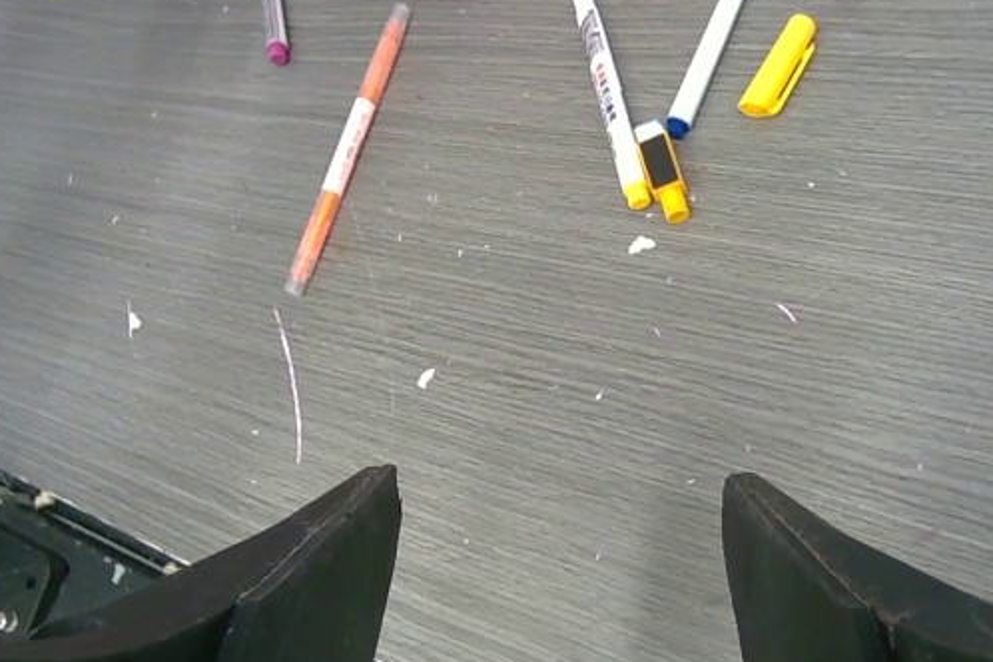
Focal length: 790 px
- Would a person carrying the orange pen @ (365, 106) over to the yellow cap @ (790, 54) have to move it toward the right or the left side of the photo?
= right
- If the gripper were moved 4 in forward, would its fingertips stop short of the yellow cap @ (790, 54)?
= Yes.
